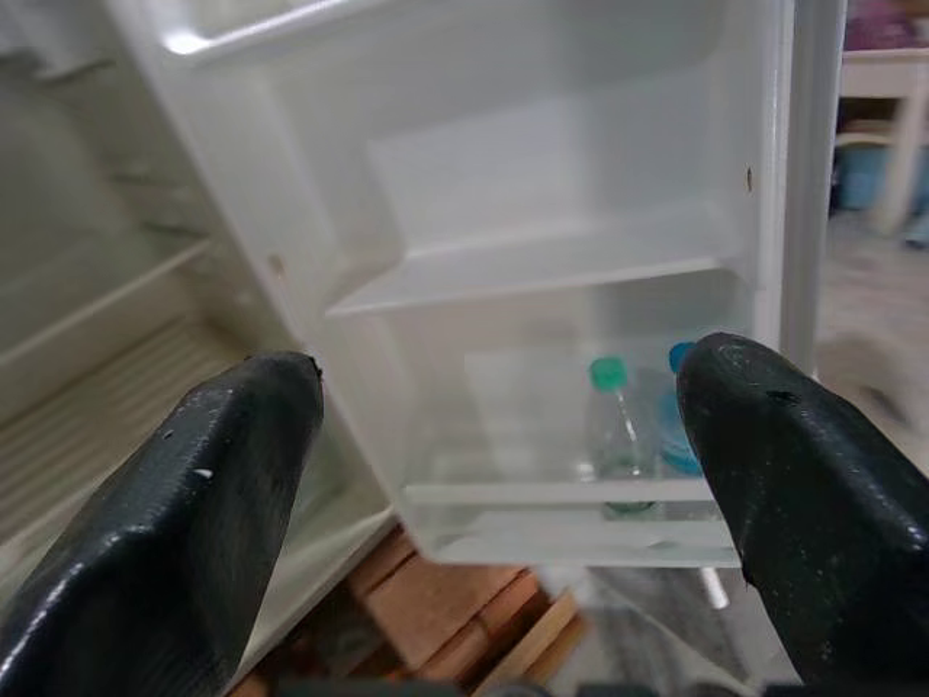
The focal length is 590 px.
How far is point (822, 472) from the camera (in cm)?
6.6
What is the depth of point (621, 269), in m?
0.41
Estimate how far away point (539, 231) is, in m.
0.46
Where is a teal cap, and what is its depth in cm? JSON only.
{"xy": [607, 371], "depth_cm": 50.6}
